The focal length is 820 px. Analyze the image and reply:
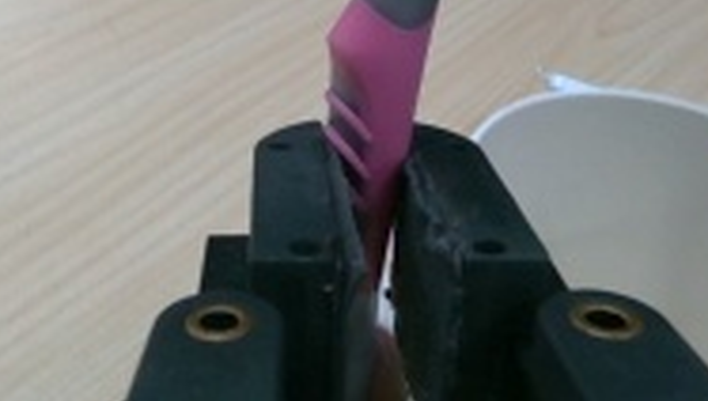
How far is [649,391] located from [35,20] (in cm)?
33.9

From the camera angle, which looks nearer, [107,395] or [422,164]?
[422,164]

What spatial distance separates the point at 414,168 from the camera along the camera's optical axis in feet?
0.31

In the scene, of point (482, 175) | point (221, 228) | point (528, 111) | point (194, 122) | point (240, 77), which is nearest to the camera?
point (482, 175)

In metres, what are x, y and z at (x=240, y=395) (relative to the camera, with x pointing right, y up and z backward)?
(-0.009, -0.015, -0.063)

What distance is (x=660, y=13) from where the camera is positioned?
0.41m

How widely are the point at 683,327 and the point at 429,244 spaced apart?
0.420 ft

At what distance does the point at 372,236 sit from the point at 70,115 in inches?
9.14

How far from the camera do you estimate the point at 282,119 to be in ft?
1.03

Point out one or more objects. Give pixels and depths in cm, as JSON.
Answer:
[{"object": "toothbrush", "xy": [384, 58], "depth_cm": 8.9}]

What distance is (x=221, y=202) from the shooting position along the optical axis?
0.909 ft

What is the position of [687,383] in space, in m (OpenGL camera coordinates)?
(0.025, -0.014, -0.065)

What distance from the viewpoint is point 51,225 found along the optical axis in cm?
26.1

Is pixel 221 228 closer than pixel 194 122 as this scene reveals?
Yes

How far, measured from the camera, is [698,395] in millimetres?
64

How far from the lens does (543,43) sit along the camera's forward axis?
0.38 meters

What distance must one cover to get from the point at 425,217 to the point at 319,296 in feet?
0.05

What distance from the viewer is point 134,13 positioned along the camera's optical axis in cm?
35.9
